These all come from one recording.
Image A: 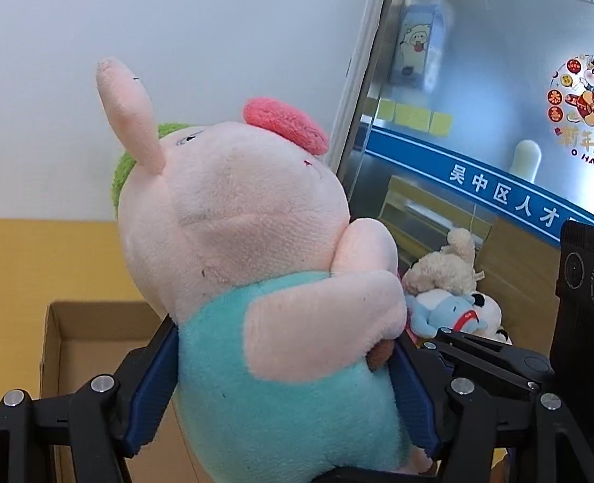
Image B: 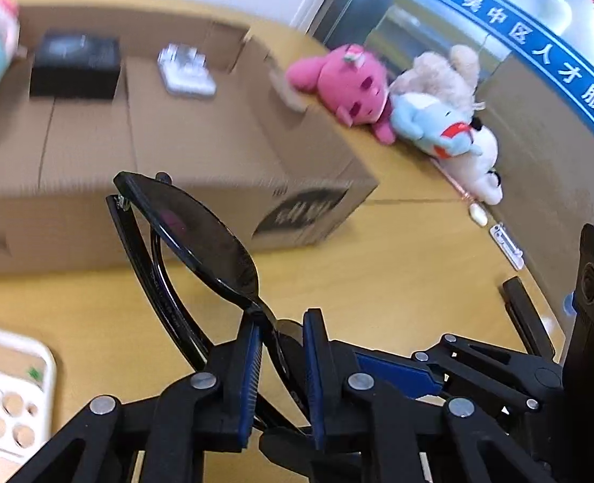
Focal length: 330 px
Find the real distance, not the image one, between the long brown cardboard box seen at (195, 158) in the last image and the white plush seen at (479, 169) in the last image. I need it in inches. 22.0 in.
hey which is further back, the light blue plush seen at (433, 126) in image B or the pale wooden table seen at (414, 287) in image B The light blue plush.
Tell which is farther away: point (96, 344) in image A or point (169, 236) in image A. Point (96, 344) in image A.
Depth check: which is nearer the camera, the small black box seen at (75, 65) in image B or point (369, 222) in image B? The small black box seen at (75, 65) in image B.
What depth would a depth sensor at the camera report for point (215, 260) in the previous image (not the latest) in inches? 3.4 in.
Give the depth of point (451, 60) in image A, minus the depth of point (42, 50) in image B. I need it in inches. 25.3 in.
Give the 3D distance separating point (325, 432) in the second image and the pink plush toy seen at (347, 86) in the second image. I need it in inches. 20.8 in.
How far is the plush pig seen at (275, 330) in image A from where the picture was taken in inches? 3.2 in.
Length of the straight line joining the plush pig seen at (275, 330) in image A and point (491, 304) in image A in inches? 31.7 in.
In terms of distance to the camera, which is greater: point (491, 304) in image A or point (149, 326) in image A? Point (491, 304) in image A.
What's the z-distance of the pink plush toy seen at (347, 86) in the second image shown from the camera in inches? 19.5 in.
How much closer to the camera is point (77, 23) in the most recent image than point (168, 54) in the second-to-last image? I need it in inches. 17.4 in.
